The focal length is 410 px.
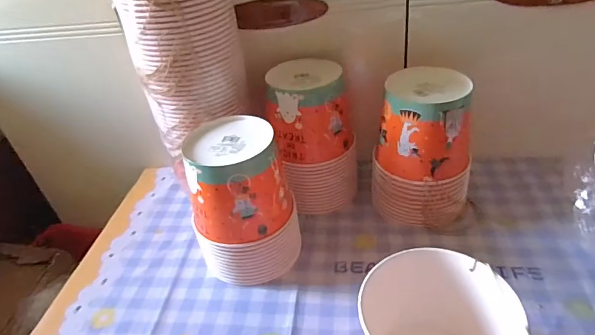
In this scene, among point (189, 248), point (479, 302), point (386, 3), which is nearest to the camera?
point (479, 302)

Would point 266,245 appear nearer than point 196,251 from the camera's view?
Yes

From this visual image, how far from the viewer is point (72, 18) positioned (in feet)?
3.960

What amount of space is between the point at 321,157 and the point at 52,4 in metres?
0.988

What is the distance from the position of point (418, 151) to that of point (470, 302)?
0.776 feet

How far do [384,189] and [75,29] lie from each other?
3.386 ft

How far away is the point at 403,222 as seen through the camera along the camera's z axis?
0.720 m

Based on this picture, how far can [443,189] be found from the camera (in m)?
0.662

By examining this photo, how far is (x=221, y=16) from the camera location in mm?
609

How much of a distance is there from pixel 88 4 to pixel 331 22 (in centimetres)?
75.5

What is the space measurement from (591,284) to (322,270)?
0.384m

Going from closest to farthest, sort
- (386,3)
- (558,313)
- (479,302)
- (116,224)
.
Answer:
(479,302) < (558,313) < (116,224) < (386,3)

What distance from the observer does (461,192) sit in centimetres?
71.0

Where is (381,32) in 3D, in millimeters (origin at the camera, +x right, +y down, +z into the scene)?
(229, -366, 1108)

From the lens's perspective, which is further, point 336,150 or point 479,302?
point 336,150

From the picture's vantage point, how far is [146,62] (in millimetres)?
619

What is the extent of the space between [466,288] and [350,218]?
0.294 metres

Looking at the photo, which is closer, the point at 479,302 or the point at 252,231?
the point at 479,302

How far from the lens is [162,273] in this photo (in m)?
0.686

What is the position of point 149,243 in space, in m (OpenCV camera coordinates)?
(-0.270, 0.139, 0.743)

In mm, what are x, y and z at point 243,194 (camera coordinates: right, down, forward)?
(-73, 36, 552)

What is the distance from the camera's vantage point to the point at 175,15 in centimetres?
56.2

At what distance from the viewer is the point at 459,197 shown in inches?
27.72
